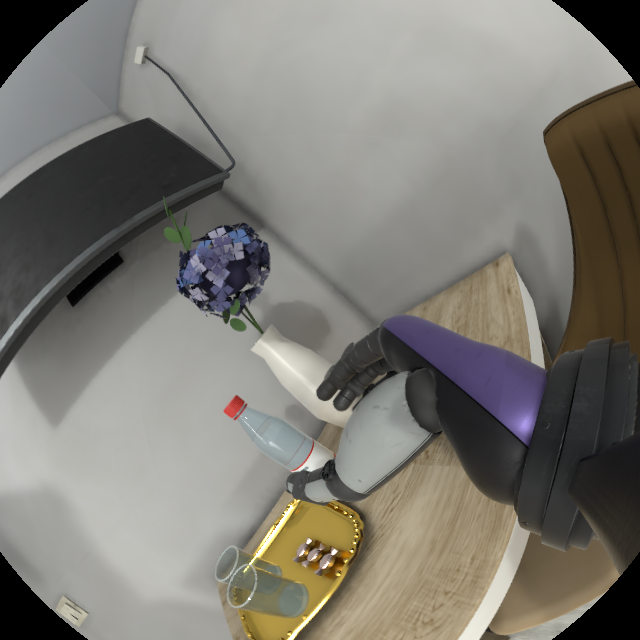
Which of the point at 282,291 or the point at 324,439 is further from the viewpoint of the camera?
the point at 282,291

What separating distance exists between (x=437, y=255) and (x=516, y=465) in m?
0.52

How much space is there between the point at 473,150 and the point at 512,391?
45.9 cm

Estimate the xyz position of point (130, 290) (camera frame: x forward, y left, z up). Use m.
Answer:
(0.439, 0.452, 0.070)

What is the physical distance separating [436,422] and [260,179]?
0.69 metres

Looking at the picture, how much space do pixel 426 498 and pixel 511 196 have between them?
1.690ft

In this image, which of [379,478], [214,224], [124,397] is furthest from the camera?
[214,224]

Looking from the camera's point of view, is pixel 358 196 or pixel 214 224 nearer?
pixel 358 196

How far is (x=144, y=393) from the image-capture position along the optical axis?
38.7 centimetres

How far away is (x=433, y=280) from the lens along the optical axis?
0.54 m

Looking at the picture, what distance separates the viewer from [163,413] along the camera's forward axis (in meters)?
0.39

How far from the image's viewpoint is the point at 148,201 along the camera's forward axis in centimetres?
33.9

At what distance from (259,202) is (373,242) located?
0.36 meters

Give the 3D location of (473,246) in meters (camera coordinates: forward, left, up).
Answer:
(0.426, -0.333, 0.160)

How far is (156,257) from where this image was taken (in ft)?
1.63

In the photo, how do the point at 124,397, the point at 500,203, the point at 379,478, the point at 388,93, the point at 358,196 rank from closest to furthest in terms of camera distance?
the point at 379,478
the point at 388,93
the point at 500,203
the point at 124,397
the point at 358,196

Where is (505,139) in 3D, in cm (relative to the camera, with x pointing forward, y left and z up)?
(24.3, -33.1, 32.2)

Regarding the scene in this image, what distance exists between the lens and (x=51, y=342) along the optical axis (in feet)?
0.95

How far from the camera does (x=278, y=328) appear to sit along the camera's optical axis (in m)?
0.60

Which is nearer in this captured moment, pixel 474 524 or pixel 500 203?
pixel 474 524

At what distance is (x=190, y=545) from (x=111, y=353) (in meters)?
0.45

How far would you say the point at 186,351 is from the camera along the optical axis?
1.529 feet

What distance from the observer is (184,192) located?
0.39 m
